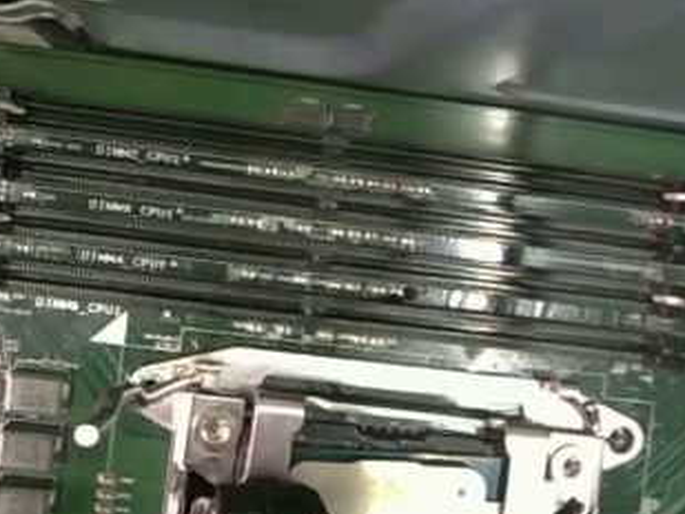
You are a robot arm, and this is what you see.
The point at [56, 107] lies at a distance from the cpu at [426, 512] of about 4.1 in.
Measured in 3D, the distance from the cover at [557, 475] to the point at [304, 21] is 3.9 in.
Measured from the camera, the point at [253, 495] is 6.0 in away.
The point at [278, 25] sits 5.9 in from the camera.
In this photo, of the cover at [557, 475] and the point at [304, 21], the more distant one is the cover at [557, 475].
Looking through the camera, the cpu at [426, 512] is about 6.8 in away.
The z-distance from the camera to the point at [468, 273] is 7.0 in.
